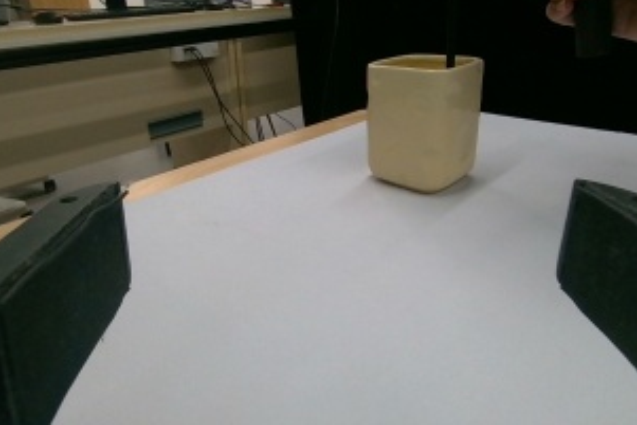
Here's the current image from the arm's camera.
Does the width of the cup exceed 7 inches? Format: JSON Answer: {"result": false}
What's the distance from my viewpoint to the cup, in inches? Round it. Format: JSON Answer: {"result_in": 15}
